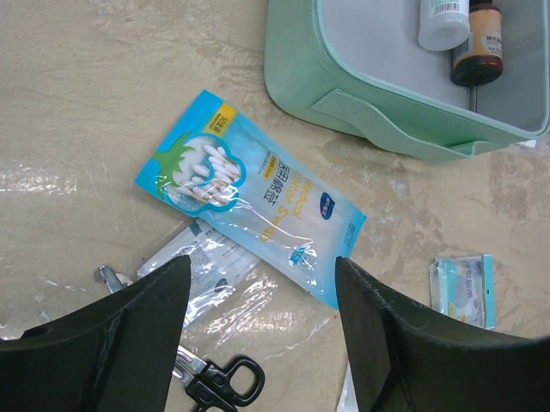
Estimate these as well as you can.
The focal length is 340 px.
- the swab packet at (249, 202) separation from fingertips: 9.4 cm
